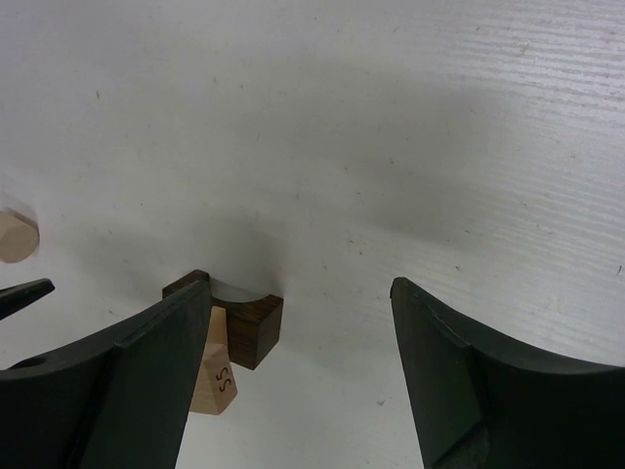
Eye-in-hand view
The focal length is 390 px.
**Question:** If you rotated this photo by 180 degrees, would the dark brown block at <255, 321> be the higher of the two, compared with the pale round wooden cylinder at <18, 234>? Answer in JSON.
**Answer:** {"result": "yes"}

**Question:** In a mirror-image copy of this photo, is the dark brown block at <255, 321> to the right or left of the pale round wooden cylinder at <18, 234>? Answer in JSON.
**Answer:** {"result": "left"}

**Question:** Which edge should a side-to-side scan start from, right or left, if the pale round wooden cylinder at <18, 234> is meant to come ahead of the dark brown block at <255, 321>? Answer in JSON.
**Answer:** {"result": "left"}

